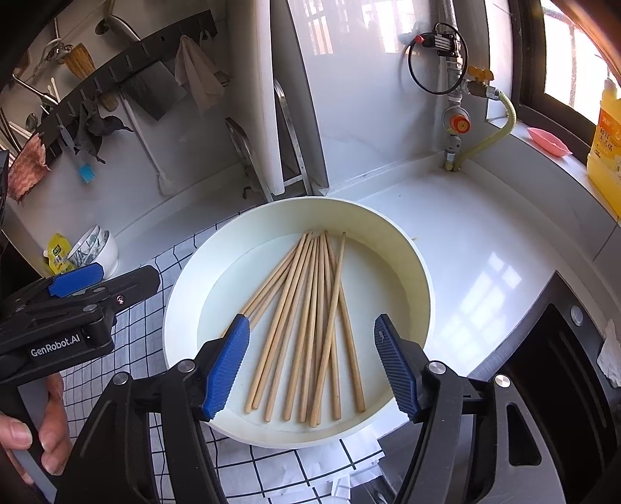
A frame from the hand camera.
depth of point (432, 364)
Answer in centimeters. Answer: 7 cm
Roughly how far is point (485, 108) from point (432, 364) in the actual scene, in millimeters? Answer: 480 mm
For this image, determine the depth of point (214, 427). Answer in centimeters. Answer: 15 cm
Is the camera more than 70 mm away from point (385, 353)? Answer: yep
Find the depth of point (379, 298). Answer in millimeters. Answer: 264 mm
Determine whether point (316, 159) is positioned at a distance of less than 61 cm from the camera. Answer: yep
